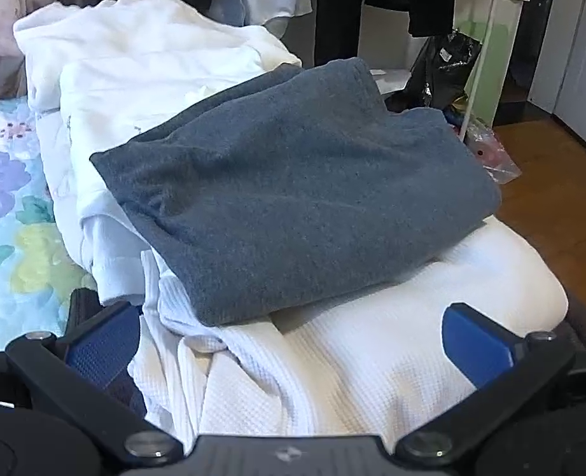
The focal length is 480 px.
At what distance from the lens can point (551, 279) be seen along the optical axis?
292 mm

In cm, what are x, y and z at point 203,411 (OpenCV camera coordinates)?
(-4.4, 8.7, 22.4)

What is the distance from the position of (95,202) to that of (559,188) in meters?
2.088

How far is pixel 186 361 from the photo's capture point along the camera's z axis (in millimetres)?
247

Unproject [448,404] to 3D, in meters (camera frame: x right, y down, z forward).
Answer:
(0.090, 0.098, 0.255)

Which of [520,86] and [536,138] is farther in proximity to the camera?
[520,86]

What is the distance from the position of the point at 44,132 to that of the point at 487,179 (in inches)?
19.60

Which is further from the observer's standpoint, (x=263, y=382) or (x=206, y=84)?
(x=206, y=84)

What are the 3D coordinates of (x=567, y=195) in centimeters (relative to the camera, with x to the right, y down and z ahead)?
(123.9, -17.0, 188.4)

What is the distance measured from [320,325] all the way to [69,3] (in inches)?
36.41

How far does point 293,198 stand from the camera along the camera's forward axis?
31.0 centimetres

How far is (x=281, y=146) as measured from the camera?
32.4 centimetres

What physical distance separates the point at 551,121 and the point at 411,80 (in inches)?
56.18

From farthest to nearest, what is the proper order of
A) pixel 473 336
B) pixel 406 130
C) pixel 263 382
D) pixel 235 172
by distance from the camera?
pixel 406 130 > pixel 235 172 > pixel 263 382 > pixel 473 336

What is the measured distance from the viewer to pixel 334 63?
1.207 feet

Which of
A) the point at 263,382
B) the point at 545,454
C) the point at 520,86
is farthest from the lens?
the point at 520,86

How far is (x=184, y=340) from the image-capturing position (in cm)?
25.6

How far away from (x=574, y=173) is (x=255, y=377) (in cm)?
233.3

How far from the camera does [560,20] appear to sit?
7.769ft

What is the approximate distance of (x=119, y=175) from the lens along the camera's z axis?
29.5 cm

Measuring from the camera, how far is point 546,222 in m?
1.681

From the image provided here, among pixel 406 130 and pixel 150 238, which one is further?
pixel 406 130

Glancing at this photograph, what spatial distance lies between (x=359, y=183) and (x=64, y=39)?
0.457 m
